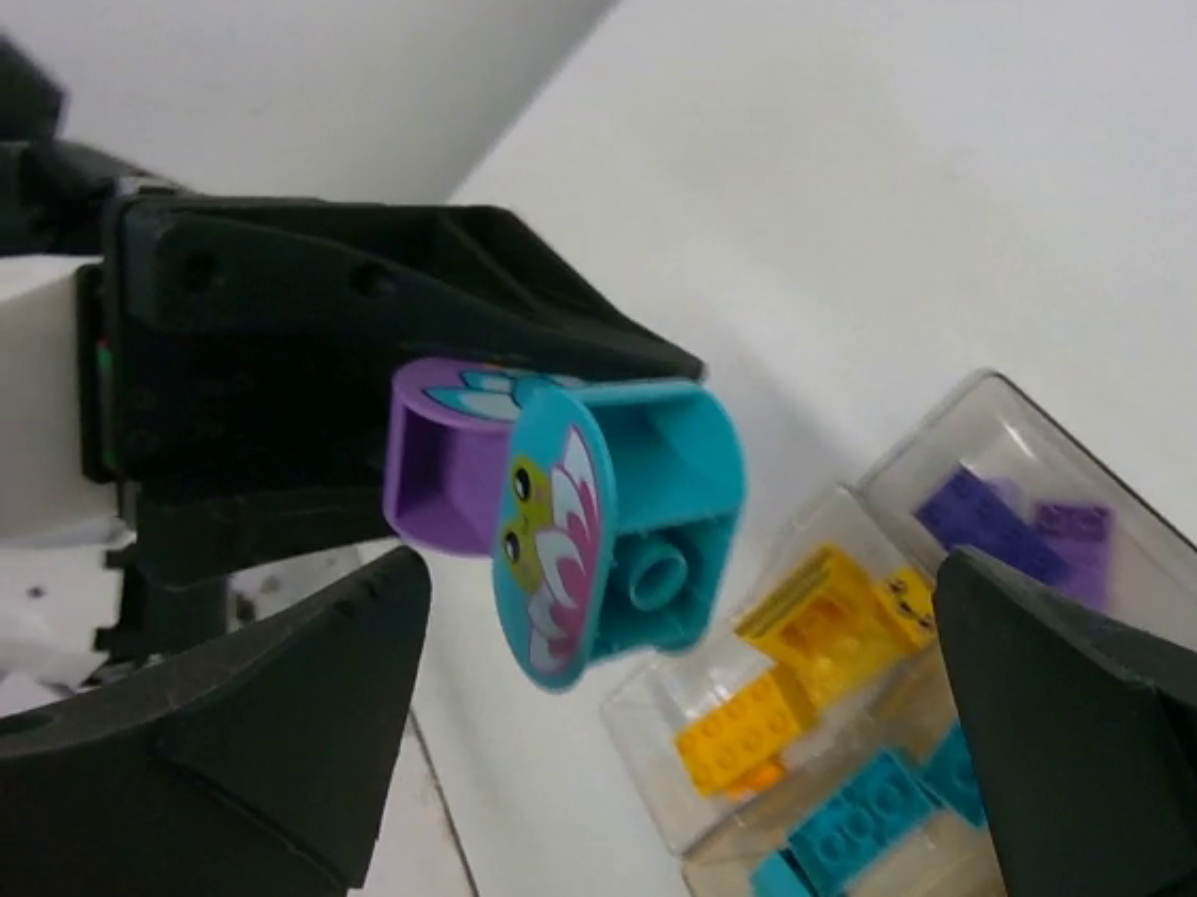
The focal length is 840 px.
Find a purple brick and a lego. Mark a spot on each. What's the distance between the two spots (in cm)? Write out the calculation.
Purple brick: at (1076, 529), depth ~ 34.5 cm
Lego: at (731, 746), depth ~ 38.4 cm
Difference in the image plane ~ 17.5 cm
Depth difference = 38.4 - 34.5 = 3.9 cm
Distance = sqrt(difference in the image plane**2 + depth difference**2) = sqrt(17.5**2 + 3.9**2) = 17.9 cm
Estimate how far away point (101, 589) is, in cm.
44.8
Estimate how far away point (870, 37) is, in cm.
51.1
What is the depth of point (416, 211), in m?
0.21
